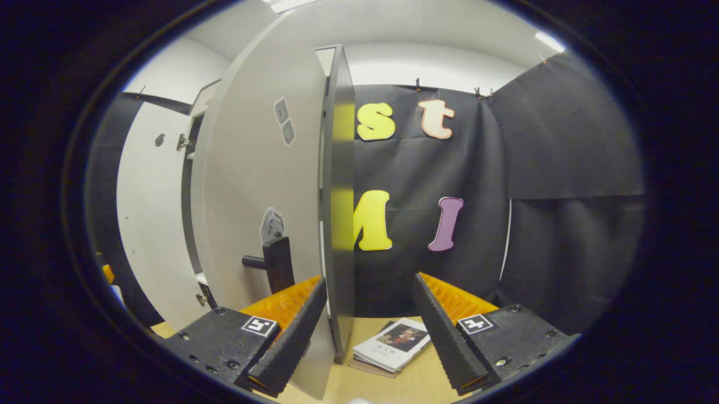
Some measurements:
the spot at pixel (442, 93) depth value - 83.5 cm.
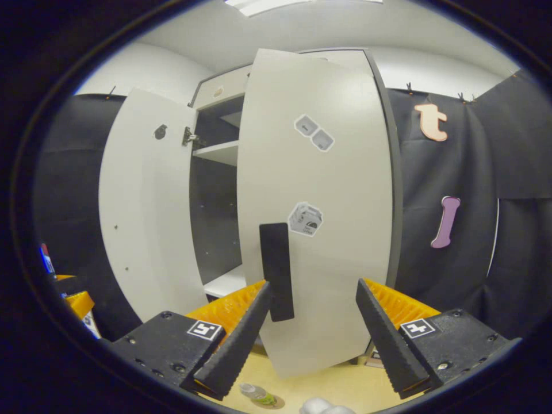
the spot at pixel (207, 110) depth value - 45.5 cm.
